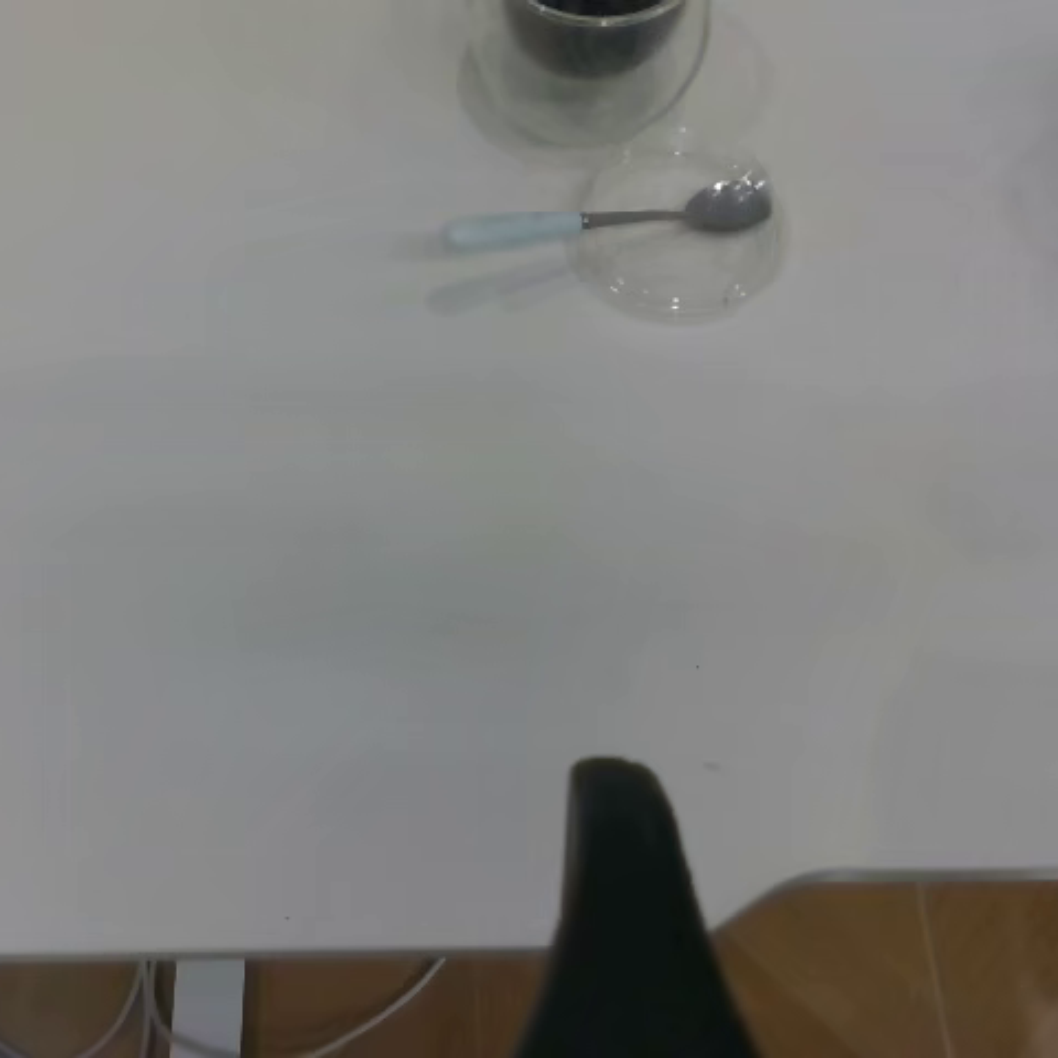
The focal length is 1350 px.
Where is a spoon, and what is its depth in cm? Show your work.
Position in the image: (730, 208)
Edges: (447, 247), (770, 200)
Apparent size = √((770 − 447)² + (247 − 200)²) = 326 px
Physical size ≈ 13.7 cm
Distance = focal length × physical size / apparent size = 1350 × 13.7 / 326 = 56.7 cm
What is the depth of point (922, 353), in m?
0.540
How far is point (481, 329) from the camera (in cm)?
55.1
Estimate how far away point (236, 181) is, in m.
0.587
